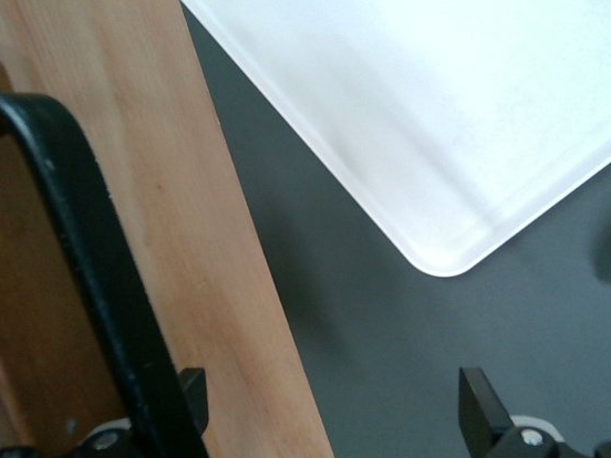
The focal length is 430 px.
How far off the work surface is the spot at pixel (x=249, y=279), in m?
0.172 metres
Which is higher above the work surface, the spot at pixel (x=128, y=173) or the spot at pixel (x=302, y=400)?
the spot at pixel (x=128, y=173)
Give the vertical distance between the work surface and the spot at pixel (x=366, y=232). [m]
0.000 metres
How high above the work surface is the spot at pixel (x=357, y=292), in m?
0.000 metres
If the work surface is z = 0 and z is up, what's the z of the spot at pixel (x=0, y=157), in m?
0.252 metres
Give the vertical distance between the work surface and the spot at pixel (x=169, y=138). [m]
0.187 metres
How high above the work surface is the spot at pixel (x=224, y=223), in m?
0.174 metres
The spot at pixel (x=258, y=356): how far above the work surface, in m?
0.187 metres
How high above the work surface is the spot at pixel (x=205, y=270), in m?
0.197 metres
